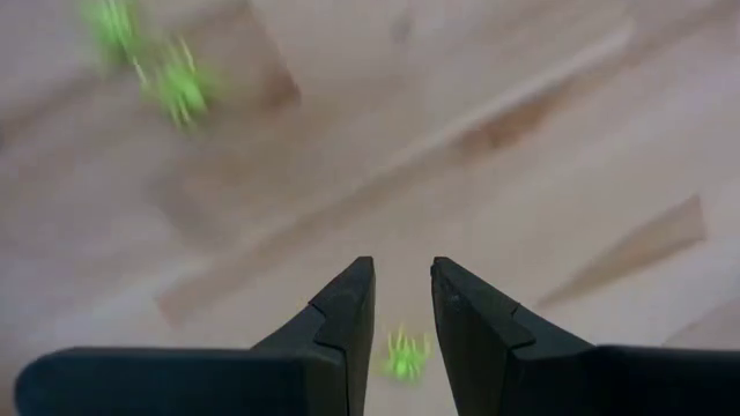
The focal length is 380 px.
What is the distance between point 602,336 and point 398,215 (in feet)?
0.495

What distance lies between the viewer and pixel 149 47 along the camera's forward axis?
0.450 feet

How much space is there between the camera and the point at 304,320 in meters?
0.067

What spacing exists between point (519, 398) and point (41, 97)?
0.176m

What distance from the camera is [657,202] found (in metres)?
0.203

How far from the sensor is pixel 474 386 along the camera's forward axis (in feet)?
0.244

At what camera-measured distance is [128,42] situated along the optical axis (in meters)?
0.135

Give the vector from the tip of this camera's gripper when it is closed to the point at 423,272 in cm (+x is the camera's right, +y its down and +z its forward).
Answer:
(1.5, 1.1, 7.4)

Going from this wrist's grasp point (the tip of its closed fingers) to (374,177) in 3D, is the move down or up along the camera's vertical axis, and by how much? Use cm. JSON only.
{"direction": "up", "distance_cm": 3.4}

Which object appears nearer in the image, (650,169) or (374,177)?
(374,177)

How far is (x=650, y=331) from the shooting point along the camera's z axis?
0.742 feet

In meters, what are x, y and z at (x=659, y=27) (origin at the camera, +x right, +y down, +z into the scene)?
(0.138, -0.088, 0.177)

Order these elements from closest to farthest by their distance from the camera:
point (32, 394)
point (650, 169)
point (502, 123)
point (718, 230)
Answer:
point (32, 394), point (502, 123), point (650, 169), point (718, 230)

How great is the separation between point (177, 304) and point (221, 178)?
6.0 cm

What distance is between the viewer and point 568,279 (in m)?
0.203

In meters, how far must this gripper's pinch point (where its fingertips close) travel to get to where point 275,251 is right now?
0.077

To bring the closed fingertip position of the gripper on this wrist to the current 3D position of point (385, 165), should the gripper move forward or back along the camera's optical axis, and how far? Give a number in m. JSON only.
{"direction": "forward", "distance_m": 0.057}

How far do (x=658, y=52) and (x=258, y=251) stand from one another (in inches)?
8.37

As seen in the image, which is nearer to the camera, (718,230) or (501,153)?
(501,153)

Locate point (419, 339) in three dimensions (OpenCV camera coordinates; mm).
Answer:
(24, 66, 193)

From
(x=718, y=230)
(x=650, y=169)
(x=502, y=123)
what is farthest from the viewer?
(x=718, y=230)

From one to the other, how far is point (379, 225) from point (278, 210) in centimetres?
4.6

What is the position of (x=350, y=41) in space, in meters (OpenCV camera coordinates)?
(-0.009, -0.069, 0.151)

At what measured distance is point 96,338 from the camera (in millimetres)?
159

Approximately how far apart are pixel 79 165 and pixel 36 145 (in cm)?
1.5

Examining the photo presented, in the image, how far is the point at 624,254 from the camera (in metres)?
0.207

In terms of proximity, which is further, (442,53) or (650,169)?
(650,169)
